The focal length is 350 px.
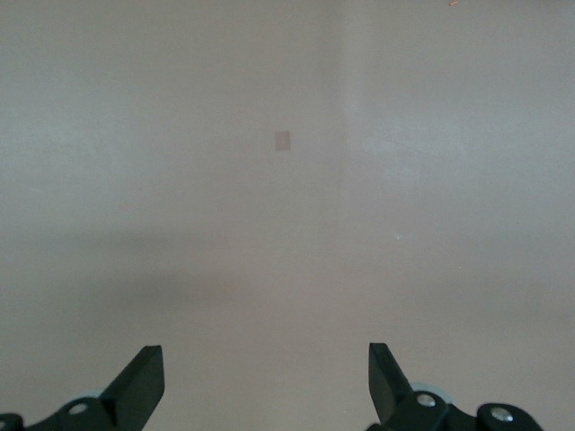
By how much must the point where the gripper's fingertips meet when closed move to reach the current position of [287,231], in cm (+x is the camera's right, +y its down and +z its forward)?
(0.5, -4.3, 39.6)

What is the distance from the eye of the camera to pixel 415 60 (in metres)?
0.53

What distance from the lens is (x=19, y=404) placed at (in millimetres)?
576

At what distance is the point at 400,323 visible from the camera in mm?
589

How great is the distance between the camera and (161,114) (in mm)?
528

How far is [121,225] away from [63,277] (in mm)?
127

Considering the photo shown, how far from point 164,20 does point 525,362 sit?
2.681ft

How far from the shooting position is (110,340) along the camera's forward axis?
1.869ft

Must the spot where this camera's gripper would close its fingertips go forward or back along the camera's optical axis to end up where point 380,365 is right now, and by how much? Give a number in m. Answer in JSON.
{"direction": "back", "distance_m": 0.037}

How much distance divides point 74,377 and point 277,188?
463 millimetres

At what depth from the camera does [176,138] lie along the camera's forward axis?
0.53 meters

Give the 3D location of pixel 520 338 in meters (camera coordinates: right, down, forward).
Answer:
(0.402, 0.209, 0.602)

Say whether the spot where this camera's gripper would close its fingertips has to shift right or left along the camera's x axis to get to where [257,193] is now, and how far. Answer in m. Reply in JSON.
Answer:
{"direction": "left", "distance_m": 0.041}

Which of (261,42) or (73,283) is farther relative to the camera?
(73,283)

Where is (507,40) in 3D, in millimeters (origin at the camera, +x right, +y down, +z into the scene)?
(337, -278, 536)

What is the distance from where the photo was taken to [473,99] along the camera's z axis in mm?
545

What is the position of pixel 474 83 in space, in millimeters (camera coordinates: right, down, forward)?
(290, -214, 542)

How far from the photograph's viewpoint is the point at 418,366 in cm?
60.1

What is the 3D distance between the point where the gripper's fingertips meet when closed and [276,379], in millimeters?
477

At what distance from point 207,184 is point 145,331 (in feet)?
0.87

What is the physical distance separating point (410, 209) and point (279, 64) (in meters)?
0.31

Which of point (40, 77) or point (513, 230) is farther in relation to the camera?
point (513, 230)

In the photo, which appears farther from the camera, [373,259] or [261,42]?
[373,259]

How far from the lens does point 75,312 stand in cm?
56.1

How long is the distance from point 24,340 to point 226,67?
21.47 inches
